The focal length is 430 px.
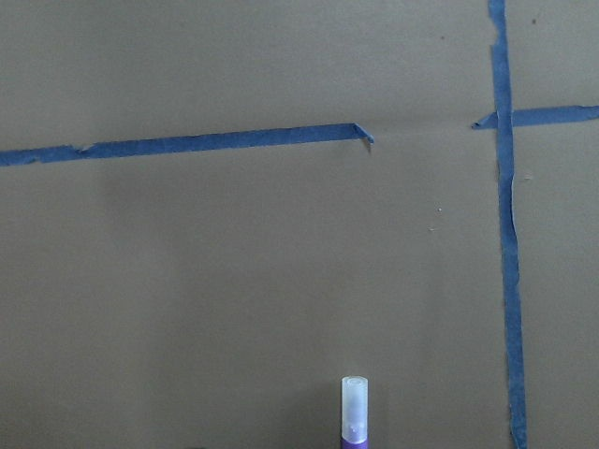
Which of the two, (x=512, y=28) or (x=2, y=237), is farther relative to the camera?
(x=2, y=237)

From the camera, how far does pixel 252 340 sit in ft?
0.907

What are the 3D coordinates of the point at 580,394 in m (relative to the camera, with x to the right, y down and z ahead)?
(0.173, 0.106, 0.265)

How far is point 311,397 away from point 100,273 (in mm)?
157

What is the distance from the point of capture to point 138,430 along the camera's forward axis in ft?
0.924

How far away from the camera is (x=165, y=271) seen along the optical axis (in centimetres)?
27.9

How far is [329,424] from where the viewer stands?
27.4cm

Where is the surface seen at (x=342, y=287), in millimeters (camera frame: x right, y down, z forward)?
(26, 41, 273)

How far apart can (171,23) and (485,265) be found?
248 millimetres

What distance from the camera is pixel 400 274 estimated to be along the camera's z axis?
10.64 inches

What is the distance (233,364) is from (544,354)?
0.194 meters

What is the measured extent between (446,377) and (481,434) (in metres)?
0.042

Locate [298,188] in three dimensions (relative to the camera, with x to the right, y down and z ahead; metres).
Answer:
(-0.002, -0.022, 0.273)

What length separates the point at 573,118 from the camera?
0.262 m

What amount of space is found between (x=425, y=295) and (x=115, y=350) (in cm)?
20.2

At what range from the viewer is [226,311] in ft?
0.909

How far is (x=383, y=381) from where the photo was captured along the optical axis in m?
0.272

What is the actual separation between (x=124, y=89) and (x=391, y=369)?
0.246 meters

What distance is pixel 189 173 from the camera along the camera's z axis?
0.276m

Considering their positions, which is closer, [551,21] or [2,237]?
[551,21]
